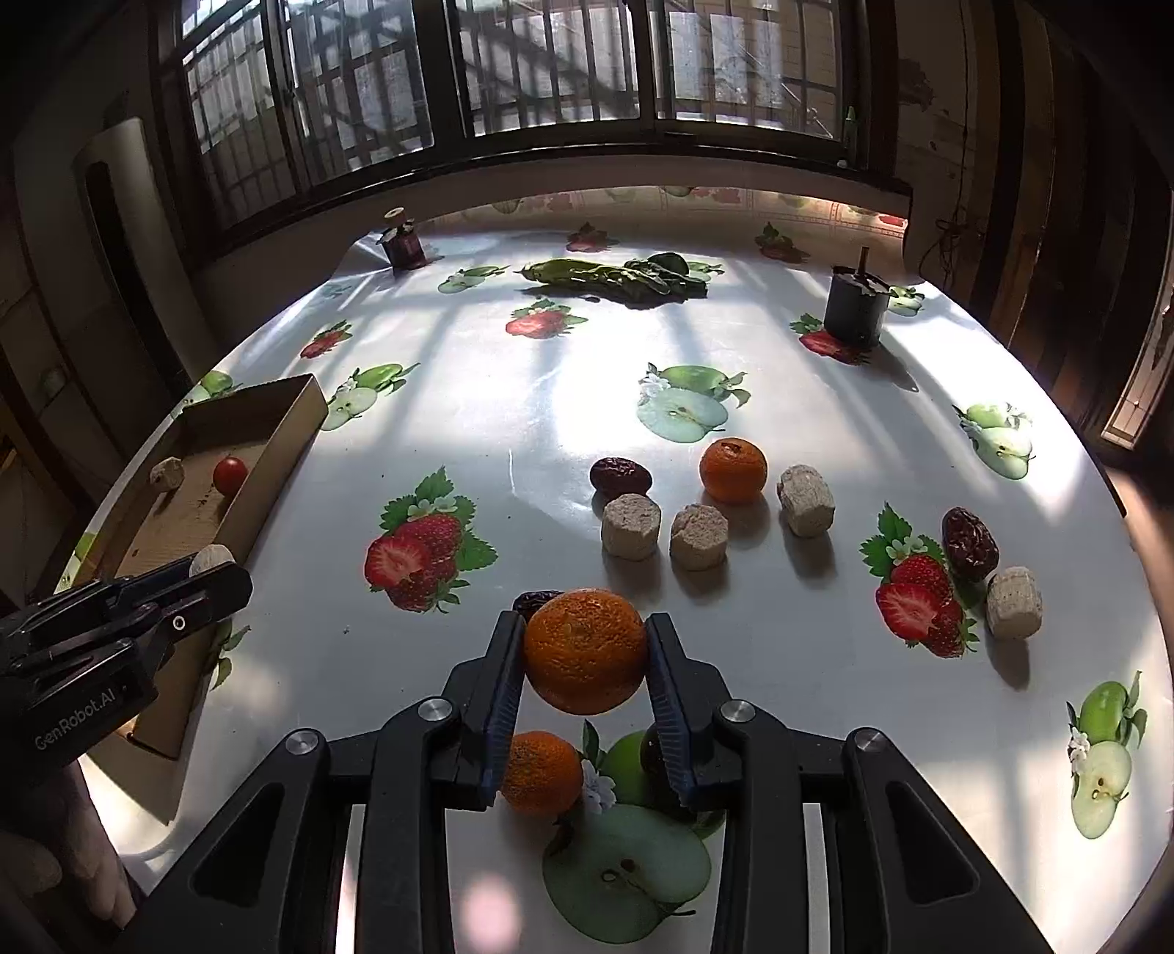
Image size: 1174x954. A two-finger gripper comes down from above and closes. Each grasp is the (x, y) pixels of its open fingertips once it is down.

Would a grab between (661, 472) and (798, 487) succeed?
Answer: No

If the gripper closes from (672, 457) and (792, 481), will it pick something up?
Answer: No

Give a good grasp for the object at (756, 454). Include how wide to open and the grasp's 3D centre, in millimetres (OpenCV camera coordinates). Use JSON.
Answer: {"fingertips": [[715, 436], [751, 537]], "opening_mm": 74, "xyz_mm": [80, -13, 227]}

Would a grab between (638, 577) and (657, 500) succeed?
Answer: Yes

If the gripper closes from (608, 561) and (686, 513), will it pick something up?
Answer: No

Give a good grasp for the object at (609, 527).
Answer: [[591, 561], [663, 504]]

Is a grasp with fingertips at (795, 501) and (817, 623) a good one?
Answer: No

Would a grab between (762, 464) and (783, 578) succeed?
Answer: No

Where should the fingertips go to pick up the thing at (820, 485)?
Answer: [[791, 465], [810, 569]]

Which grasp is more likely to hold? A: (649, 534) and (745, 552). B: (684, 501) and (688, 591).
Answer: B

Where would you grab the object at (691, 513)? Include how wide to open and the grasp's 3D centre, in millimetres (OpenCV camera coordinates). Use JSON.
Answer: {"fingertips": [[690, 499], [713, 593]], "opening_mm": 55, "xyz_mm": [58, 17, 208]}

